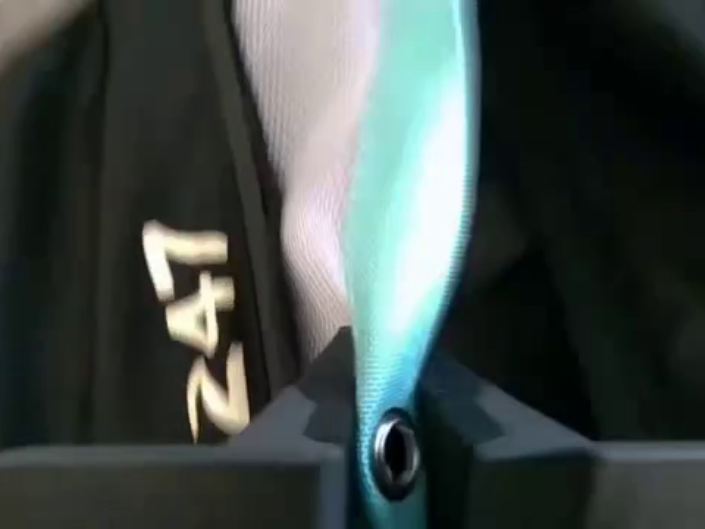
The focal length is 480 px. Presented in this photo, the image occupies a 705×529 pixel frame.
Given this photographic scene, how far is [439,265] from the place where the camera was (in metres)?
0.084

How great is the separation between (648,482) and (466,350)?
0.109 m

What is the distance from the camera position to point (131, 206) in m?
0.170

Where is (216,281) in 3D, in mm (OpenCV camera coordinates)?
(-45, 6, 154)

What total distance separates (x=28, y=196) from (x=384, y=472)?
0.181 m

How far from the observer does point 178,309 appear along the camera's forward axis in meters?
0.157

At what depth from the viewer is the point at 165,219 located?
16.6cm

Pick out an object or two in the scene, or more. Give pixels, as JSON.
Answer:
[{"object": "pouch", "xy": [406, 221]}]

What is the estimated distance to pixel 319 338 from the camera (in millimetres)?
136

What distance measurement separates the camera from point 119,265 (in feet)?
0.540

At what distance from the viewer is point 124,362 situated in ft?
0.513

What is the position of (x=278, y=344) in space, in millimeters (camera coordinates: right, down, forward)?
(-22, 24, 140)

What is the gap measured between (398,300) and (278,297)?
68 mm

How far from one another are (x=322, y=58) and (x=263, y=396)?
10.7cm

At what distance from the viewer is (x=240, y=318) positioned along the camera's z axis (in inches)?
5.85

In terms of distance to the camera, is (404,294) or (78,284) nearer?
(404,294)

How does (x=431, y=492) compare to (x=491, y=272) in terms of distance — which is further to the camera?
(x=491, y=272)

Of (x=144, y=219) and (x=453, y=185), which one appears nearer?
(x=453, y=185)
